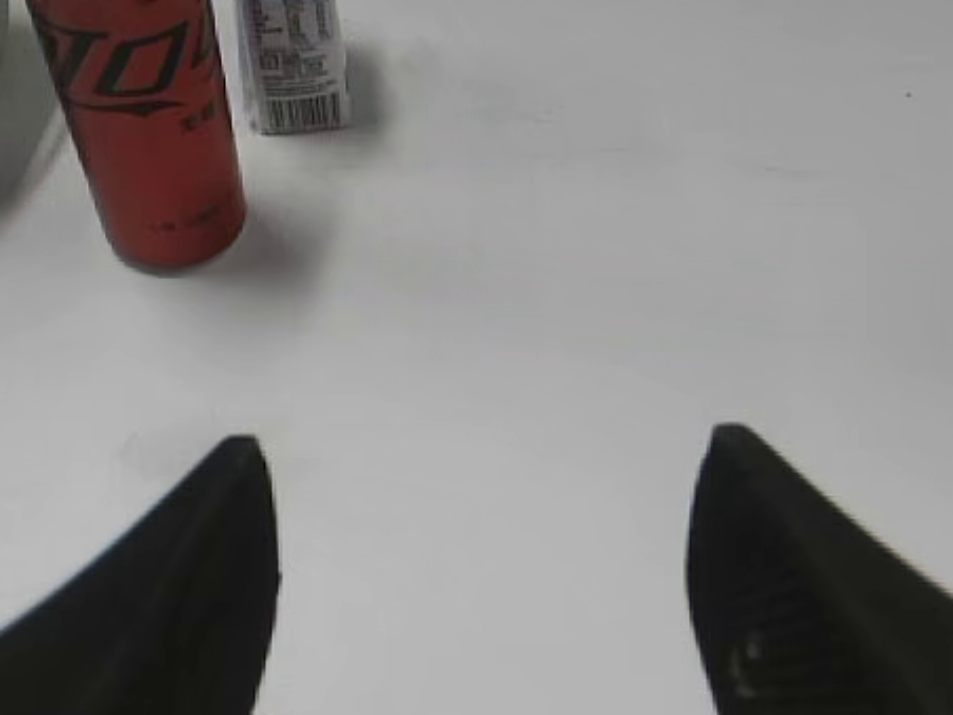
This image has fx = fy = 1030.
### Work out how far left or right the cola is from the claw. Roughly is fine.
11 centimetres to the left.

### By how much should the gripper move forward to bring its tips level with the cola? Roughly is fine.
I'd say 23 centimetres.

